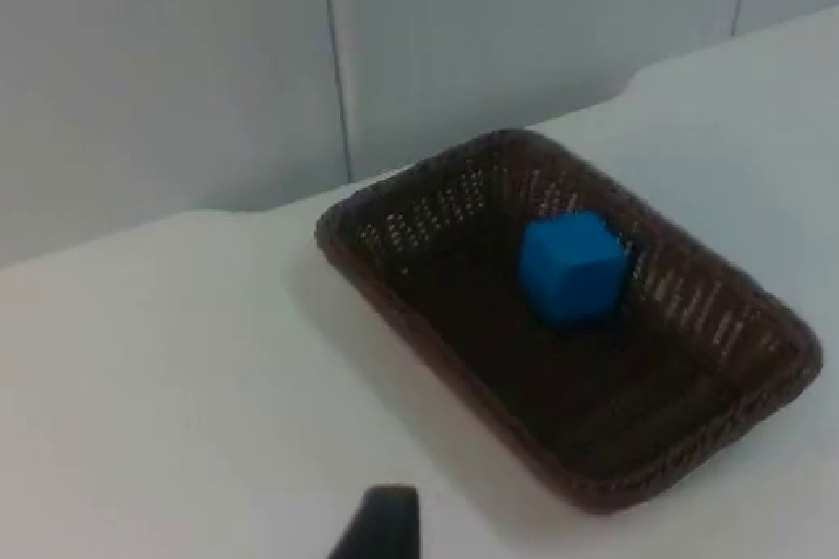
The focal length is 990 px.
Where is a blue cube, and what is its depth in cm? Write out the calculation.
Pixel: (572, 260)
Edges: (521, 279), (627, 258)
Apparent size = sqrt((627 - 521)^2 + (279 - 258)^2) = 108 px
True size: about 7.3 cm
Depth = focal length * true size / apparent size = 990 * 7.3 / 108 = 66.9 cm
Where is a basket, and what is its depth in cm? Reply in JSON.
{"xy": [614, 405], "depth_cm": 60.7}
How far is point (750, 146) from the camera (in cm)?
82.4
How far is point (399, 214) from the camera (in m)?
0.684
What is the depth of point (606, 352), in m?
0.639
